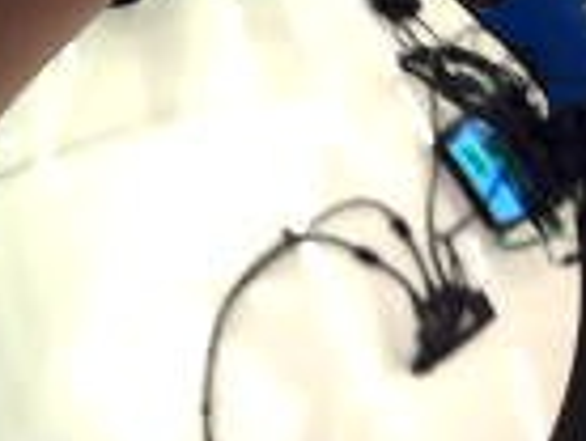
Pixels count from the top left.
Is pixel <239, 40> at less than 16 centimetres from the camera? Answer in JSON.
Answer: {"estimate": false}
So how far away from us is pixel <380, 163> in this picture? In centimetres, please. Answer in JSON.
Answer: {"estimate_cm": 32.6}
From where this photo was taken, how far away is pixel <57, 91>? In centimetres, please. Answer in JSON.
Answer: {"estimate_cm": 28.1}
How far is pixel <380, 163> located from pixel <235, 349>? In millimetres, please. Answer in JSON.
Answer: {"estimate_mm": 213}
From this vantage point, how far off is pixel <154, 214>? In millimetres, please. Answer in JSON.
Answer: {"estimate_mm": 272}
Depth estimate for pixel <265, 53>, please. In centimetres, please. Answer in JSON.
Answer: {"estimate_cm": 33.5}
